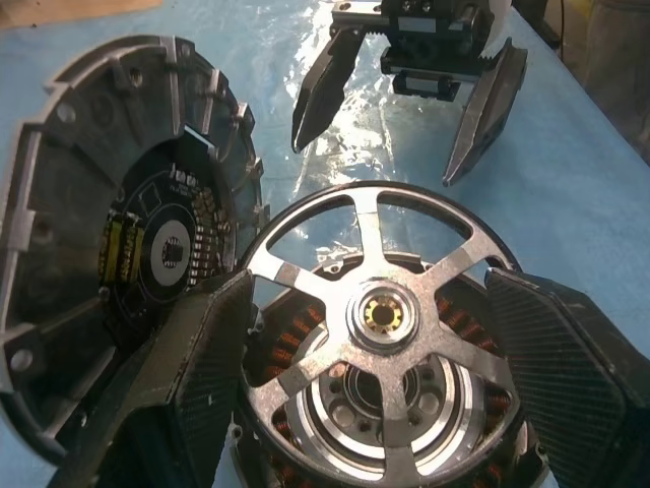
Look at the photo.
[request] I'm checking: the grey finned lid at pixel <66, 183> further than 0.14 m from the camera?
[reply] No.
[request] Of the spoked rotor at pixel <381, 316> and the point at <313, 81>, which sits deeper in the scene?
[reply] point at <313, 81>
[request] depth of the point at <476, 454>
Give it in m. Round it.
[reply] 0.10
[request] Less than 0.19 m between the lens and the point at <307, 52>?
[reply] No.
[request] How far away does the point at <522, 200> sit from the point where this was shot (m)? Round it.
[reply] 0.20
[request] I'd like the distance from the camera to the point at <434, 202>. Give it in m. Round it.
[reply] 0.10
